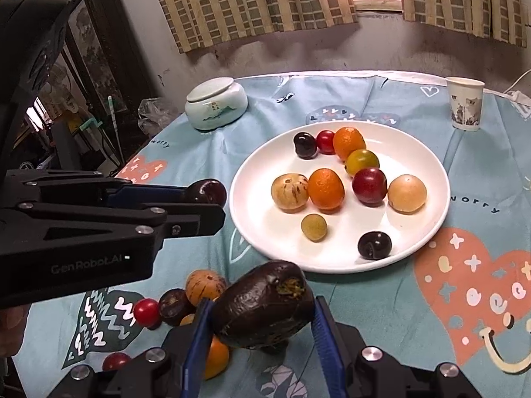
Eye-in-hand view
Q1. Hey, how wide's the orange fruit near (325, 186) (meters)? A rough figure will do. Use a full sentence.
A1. The span of the orange fruit near (325, 186) from edge to edge is 0.04 meters.

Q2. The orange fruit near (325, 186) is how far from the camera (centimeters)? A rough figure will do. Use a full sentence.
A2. From where the picture was taken, the orange fruit near (325, 186) is about 27 centimeters away.

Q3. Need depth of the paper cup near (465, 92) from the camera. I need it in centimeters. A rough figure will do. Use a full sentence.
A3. The paper cup near (465, 92) appears at a camera distance of 28 centimeters.

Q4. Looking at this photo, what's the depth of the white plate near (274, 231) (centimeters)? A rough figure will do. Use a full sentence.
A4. The camera is separated from the white plate near (274, 231) by 29 centimeters.

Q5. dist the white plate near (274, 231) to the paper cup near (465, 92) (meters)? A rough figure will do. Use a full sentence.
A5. The straight-line distance between the white plate near (274, 231) and the paper cup near (465, 92) is 0.37 meters.

